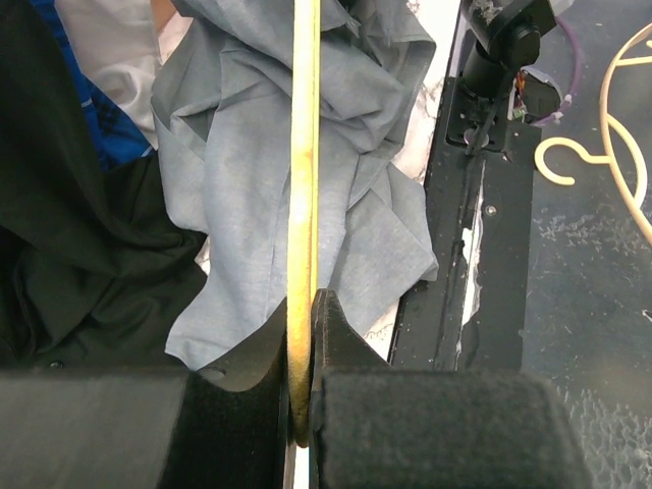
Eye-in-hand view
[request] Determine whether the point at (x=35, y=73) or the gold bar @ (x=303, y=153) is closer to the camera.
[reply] The gold bar @ (x=303, y=153) is nearer.
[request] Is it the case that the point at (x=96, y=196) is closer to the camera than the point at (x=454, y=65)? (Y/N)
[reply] Y.
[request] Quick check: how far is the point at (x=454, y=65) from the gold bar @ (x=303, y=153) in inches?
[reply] About 20.8 inches apart.
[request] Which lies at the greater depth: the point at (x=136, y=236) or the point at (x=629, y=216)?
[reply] I think the point at (x=629, y=216).
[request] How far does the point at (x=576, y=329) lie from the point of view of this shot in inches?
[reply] Close to 15.8 inches.
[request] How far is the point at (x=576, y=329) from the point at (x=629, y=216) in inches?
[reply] roughly 6.2 inches
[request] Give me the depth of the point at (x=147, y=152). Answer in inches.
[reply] That's 17.1 inches.
